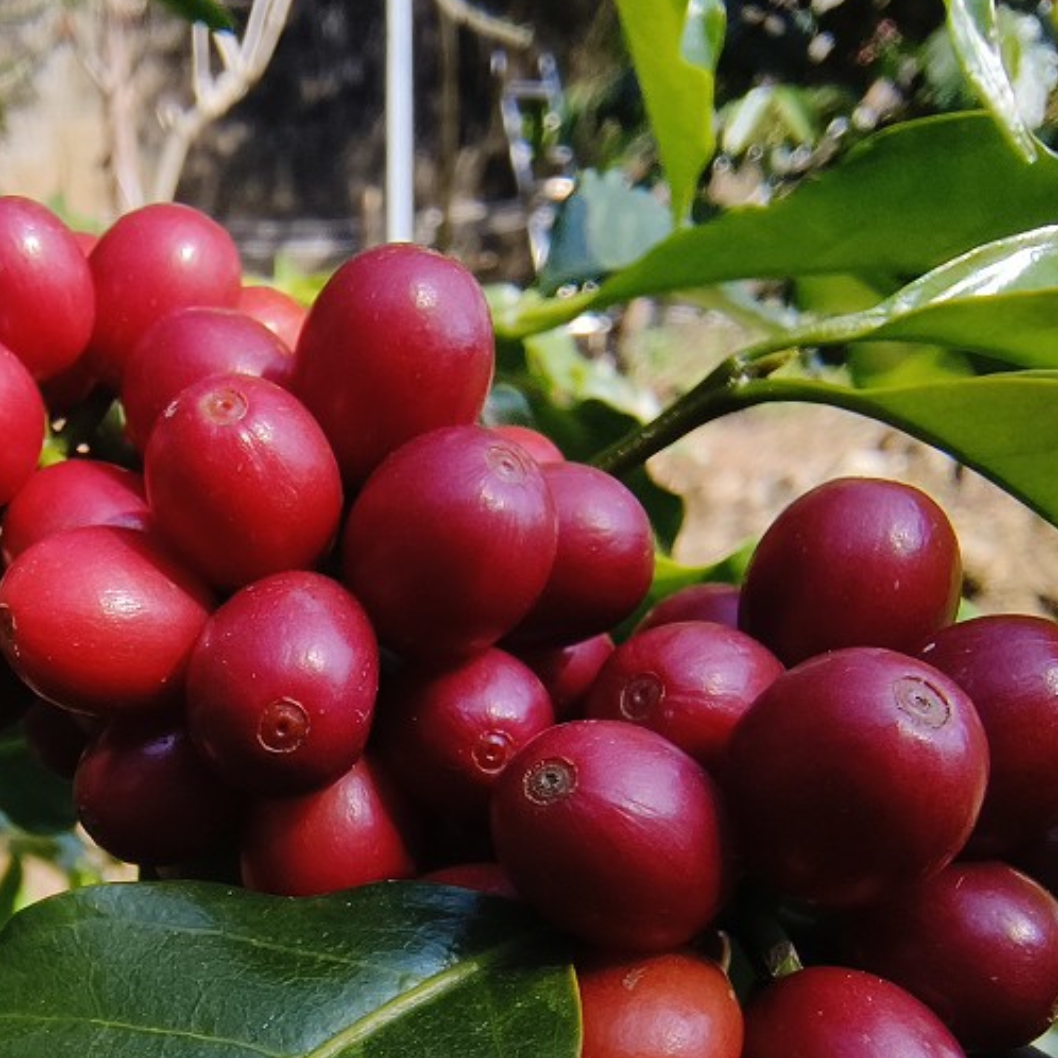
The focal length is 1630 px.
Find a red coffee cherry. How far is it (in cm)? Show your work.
Position in the image: (855, 776)
Edge pixels: (746, 865), (959, 689)
Size in the image = sqrt((959 - 746)**2 + (865 - 689)**2) = 276 px
True size ~ 1.5 cm
Distance from the camera = focal length * true size / size in the image = 1630 * 1.5 / 276 = 8.9 cm
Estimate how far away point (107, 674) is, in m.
0.10
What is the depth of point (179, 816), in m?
0.11
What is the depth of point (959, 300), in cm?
10.4
